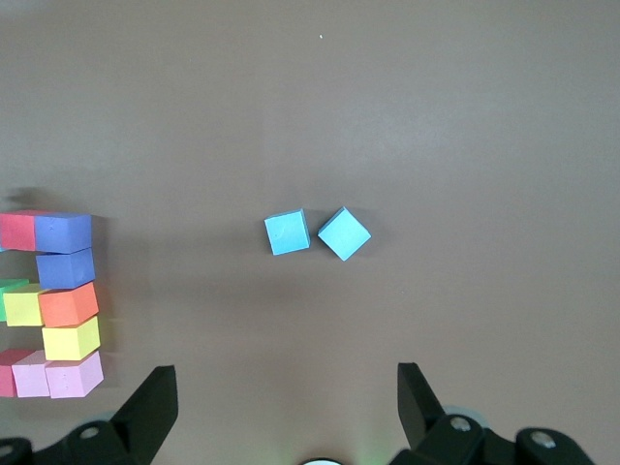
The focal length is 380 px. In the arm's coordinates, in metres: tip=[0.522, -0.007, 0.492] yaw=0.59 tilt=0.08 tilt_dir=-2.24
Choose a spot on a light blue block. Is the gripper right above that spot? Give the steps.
Light blue block: pixel (343, 232)
Spot straight below the gripper: (325, 231)
Offset right in the image ≈ 0.029 m
Offset up in the image ≈ -0.001 m
Image right, in the arm's axes = (cos(yaw), sin(yaw)) = (cos(0.59), sin(0.59)) = (0.831, 0.556)
Image up, in the arm's axes = (-sin(yaw), cos(yaw)) = (-0.556, 0.831)
Move = offset right × image right + offset up × image up = 0.029 × (0.831, 0.556) + (-0.001) × (-0.556, 0.831) = (0.025, 0.015) m
Target = tip + move = (0.522, -0.007) + (0.025, 0.015) = (0.547, 0.008) m
Distance to move = √(0.025² + 0.015²) = 0.029 m
Lined up (within 0.02 m)? 0.029 ≥ 0.02, so no
